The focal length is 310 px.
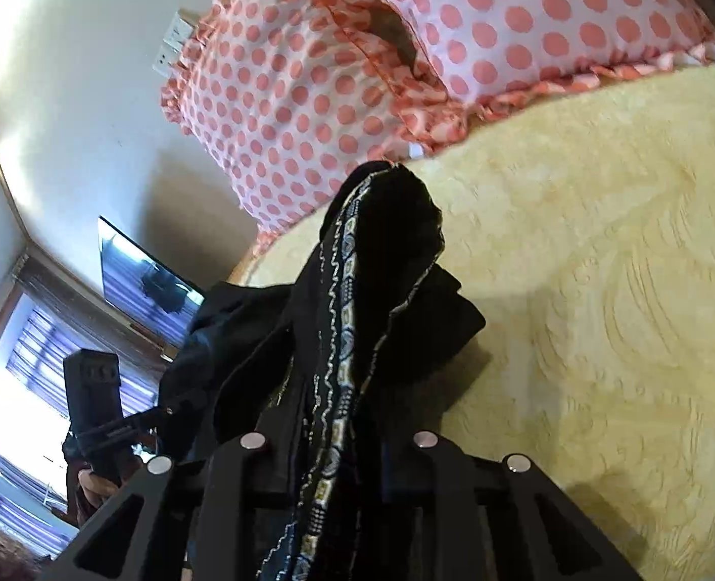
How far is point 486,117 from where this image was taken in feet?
0.98

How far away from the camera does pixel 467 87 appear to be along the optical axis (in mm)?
312

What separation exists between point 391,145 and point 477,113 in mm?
134

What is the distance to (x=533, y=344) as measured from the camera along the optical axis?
13.7cm

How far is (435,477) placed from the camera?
63 mm

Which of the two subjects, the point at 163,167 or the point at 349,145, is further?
the point at 163,167

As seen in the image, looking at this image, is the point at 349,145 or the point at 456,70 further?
the point at 349,145

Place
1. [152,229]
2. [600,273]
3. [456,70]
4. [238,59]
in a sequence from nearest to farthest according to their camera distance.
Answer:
[600,273]
[456,70]
[238,59]
[152,229]

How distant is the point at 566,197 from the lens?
16.7cm

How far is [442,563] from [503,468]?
37mm

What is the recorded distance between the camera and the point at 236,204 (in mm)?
856

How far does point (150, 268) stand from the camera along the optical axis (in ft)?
3.20

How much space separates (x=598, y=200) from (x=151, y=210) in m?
1.29

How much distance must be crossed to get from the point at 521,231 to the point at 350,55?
1.274 ft

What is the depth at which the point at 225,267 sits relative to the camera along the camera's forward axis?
115.3 centimetres

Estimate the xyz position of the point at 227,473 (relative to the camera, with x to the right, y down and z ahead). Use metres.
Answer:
(-0.031, 0.043, 0.060)

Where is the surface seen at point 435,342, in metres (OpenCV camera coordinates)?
(0.036, 0.023, 0.137)

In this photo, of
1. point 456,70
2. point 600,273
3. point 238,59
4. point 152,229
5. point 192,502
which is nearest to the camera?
point 192,502

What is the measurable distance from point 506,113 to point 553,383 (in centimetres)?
29.3

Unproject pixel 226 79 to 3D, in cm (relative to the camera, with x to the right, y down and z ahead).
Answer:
(-23.6, -39.9, 44.3)

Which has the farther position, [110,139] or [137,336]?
[137,336]

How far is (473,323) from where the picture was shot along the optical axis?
14.1 cm

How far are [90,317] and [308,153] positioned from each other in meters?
3.77
